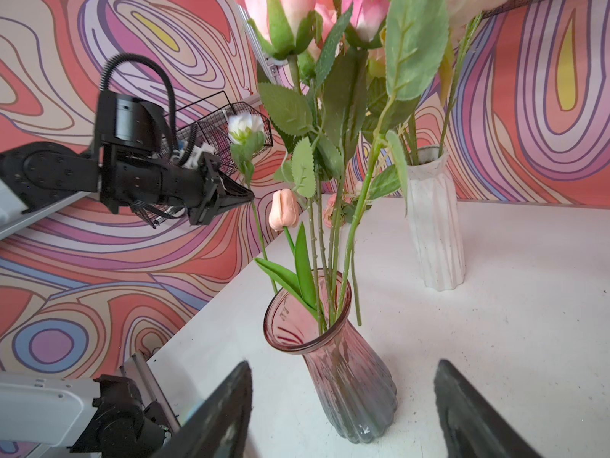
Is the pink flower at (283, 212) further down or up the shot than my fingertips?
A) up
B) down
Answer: A
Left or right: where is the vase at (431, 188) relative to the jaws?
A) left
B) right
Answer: B
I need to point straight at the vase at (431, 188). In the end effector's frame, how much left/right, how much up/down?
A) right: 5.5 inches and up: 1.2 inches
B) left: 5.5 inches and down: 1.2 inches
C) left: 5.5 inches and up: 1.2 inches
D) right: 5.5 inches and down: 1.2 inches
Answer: D
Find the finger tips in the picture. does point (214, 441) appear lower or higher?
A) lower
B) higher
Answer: A
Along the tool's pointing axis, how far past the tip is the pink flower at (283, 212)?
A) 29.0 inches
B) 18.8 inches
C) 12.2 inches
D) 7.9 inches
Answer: D
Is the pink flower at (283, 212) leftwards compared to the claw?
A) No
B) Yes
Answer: B
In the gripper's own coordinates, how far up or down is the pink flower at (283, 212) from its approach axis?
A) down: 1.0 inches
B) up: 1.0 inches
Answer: A
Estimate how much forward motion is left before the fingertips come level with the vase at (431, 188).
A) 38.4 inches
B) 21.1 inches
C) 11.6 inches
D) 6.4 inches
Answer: C
